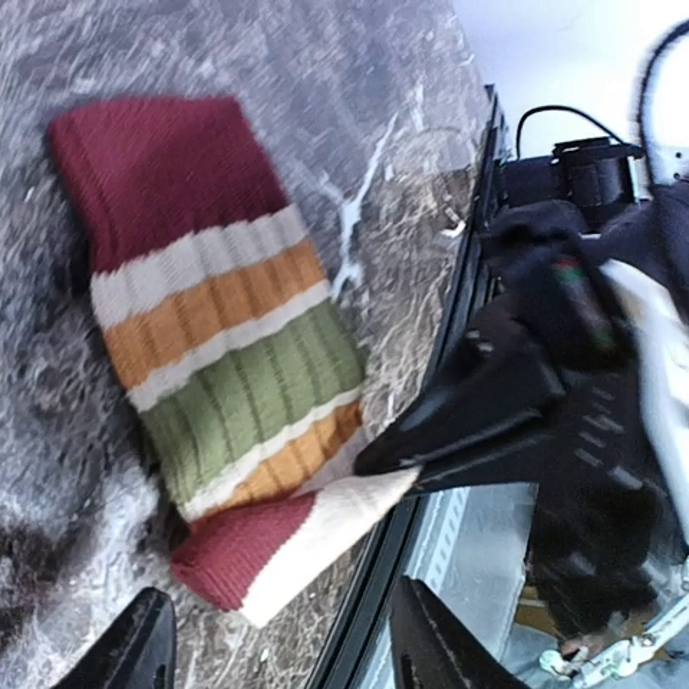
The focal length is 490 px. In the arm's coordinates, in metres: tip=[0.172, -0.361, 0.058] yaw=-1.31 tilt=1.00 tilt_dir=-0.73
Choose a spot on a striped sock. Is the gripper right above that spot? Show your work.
Striped sock: at (237, 362)
Spot straight below the gripper: (137, 550)
Gap right in the image ~ 0.028 m
Gap up in the image ~ 0.050 m
Image right, in the arm's axes = (cos(yaw), sin(yaw)) = (cos(-1.31), sin(-1.31)) = (0.258, -0.966)
Image up, in the arm's axes = (-sin(yaw), cos(yaw)) = (0.966, 0.258)
Move = gap right * image right + gap up * image up = 0.028 * (0.258, -0.966) + 0.050 * (0.966, 0.258) = (0.056, -0.014) m
Target = tip + move = (0.172, -0.361) + (0.056, -0.014) = (0.228, -0.375) m
Distance to move = sqrt(0.056**2 + (-0.014)**2) = 0.058 m
Lined up (within 0.02 m)? 0.058 >= 0.02, so no
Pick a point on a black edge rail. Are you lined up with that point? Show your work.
Black edge rail: at (339, 663)
Spot straight below the gripper: (137, 550)
Gap right in the image ~ 0.108 m
Gap up in the image ~ -0.094 m
Image right, in the arm's axes = (cos(yaw), sin(yaw)) = (cos(-1.31), sin(-1.31)) = (0.258, -0.966)
Image up, in the arm's axes = (-sin(yaw), cos(yaw)) = (0.966, 0.258)
Move = gap right * image right + gap up * image up = 0.108 * (0.258, -0.966) + (-0.094) * (0.966, 0.258) = (-0.063, -0.129) m
Target = tip + move = (0.172, -0.361) + (-0.063, -0.129) = (0.109, -0.490) m
Distance to move = sqrt((-0.063)**2 + (-0.129)**2) = 0.144 m
Lined up (within 0.02 m)? 0.144 >= 0.02, so no
